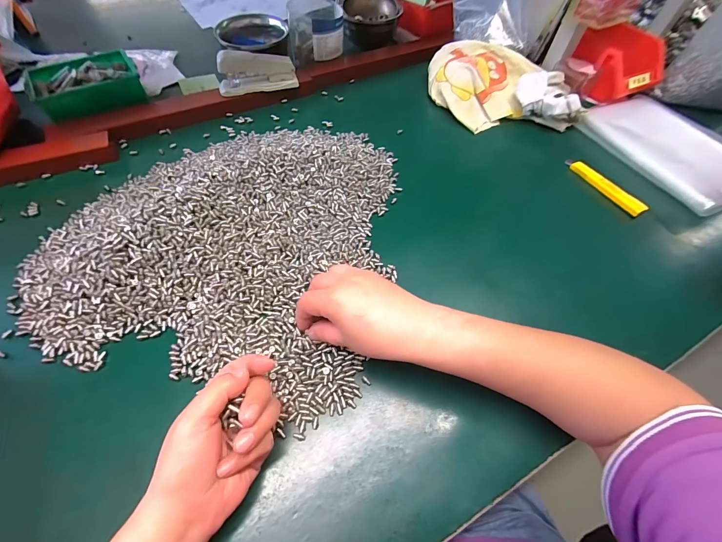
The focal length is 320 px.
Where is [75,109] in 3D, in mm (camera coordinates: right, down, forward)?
(-436, -246, 490)

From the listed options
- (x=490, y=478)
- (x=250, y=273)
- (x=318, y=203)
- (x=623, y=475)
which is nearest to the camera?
(x=623, y=475)

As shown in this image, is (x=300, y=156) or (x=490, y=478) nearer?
(x=490, y=478)

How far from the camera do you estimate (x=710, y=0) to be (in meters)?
0.643

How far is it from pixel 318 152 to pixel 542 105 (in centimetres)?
37.8

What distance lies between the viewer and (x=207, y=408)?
22.4 cm

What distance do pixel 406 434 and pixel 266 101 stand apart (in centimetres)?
55.3

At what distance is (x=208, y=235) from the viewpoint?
14.44 inches

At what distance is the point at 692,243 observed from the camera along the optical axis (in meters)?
0.441

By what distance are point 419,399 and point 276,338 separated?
0.151 meters

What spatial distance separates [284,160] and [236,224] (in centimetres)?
11.3

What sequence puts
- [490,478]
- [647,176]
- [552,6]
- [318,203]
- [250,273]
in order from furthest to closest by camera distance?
[552,6]
[647,176]
[318,203]
[250,273]
[490,478]

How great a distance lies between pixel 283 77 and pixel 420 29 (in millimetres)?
336

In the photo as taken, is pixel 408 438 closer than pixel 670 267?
Yes

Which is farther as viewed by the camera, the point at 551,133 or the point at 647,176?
the point at 551,133

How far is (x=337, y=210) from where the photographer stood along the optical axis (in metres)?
0.419

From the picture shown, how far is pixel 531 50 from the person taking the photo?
1.965 feet

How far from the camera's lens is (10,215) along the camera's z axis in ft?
1.347

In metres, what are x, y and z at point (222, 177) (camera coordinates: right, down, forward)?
(-0.177, -0.120, 0.410)

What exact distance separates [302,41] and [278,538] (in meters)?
0.735

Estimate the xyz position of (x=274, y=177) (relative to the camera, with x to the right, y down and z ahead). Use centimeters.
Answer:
(-11.5, -12.4, 42.8)

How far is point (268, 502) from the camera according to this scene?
25.5 centimetres

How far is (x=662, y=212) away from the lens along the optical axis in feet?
1.521
